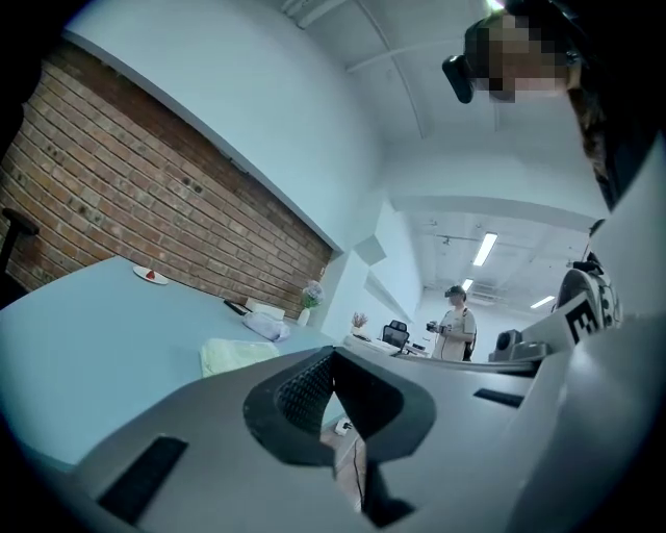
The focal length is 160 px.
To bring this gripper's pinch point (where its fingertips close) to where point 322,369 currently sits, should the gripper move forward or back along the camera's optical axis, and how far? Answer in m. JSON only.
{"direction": "back", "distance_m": 0.019}

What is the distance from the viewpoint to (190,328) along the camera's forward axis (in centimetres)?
31.2

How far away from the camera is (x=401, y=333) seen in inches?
108.97

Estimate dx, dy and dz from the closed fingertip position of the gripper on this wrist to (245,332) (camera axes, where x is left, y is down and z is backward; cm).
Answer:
(30.7, 16.9, -36.8)

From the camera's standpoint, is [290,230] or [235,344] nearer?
[235,344]

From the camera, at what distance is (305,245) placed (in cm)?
117.1

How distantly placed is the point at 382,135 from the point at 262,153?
5.960 feet

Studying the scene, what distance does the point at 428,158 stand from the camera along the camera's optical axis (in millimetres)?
1401

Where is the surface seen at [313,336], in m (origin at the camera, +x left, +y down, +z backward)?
(0.107, 0.401, -0.871)

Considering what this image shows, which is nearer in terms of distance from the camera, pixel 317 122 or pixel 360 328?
pixel 317 122

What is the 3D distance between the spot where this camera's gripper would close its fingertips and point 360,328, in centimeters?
180.7

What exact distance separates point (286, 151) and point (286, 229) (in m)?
0.488

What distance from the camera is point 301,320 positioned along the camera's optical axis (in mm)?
1026

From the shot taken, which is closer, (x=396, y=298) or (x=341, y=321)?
(x=341, y=321)

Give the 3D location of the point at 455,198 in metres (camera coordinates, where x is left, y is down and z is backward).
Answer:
(-1.107, -0.629, -1.134)

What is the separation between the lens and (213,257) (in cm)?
69.5

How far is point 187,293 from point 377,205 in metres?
1.479

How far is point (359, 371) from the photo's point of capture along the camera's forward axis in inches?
3.17

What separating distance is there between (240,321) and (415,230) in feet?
11.944

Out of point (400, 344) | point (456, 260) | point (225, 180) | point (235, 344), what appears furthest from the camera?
point (456, 260)

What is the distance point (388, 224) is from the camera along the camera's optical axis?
1480 mm

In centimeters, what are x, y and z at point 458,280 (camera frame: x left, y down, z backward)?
(-412.0, 40.7, -432.3)

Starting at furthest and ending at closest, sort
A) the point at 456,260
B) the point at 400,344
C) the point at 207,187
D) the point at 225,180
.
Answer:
the point at 456,260
the point at 400,344
the point at 225,180
the point at 207,187

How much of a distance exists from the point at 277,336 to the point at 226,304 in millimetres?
366

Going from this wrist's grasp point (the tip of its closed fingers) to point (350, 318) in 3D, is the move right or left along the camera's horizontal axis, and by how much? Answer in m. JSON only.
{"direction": "right", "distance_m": 0.163}

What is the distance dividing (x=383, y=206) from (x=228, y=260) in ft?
4.225

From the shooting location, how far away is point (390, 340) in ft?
9.198
